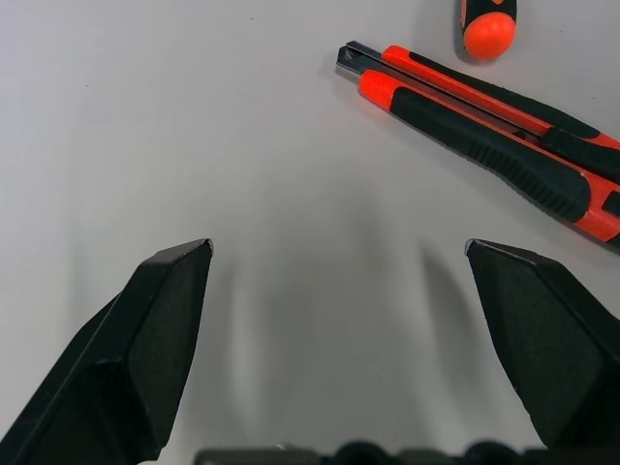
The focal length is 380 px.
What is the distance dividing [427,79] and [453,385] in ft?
0.383

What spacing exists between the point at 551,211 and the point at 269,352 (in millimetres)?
111

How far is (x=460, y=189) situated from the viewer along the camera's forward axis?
142 millimetres

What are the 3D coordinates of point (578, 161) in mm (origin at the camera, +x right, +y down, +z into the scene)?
(96, -26, 135)

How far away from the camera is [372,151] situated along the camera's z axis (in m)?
0.150

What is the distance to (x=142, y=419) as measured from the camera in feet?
0.212

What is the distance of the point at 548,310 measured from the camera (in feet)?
0.230

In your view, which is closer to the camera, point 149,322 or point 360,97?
point 149,322

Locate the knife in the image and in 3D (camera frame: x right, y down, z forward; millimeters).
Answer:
(494, 141), at (68, -34, 140)

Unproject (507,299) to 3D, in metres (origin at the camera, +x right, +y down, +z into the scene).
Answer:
(0.044, 0.015, 0.085)

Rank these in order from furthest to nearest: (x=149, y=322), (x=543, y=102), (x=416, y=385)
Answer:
(x=543, y=102) → (x=416, y=385) → (x=149, y=322)

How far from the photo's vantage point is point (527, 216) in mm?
137

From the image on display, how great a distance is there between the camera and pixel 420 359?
12.1 cm

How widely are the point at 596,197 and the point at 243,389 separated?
13.3cm

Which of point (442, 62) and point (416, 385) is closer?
point (416, 385)

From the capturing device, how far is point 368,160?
0.149 meters

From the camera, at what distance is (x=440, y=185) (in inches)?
5.64
